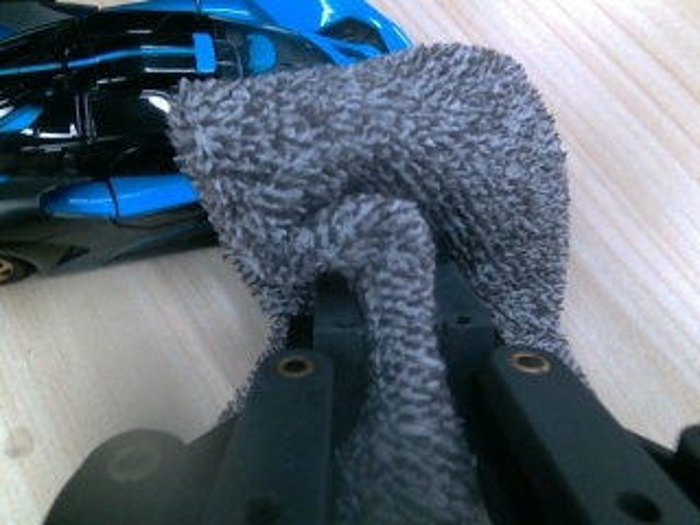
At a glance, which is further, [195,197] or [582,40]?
[582,40]

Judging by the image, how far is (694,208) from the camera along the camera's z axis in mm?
144

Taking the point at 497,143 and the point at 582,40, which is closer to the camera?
the point at 497,143

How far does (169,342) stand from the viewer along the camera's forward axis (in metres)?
0.114

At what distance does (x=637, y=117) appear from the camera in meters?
0.156

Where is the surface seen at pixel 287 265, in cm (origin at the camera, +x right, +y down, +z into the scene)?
(-1.2, 0.1, 8.8)

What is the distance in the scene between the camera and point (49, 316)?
11.3cm

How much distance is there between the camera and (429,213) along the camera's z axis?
3.66 inches

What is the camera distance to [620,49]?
0.167m

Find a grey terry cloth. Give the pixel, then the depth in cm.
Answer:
[392,178], 8.8 cm

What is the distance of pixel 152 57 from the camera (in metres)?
0.101

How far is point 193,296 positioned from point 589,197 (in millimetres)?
116

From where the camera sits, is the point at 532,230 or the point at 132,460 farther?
the point at 532,230

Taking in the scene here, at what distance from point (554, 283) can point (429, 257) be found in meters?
0.034

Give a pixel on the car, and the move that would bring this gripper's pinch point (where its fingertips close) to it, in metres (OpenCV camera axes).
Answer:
(42, 132), offset (-0.074, -0.035, -0.010)

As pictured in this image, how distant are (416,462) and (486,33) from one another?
0.481 ft

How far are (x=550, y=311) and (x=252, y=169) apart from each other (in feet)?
0.222

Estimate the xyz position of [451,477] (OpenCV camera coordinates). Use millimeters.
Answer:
(15, 32, 71)

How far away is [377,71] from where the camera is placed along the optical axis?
92 millimetres
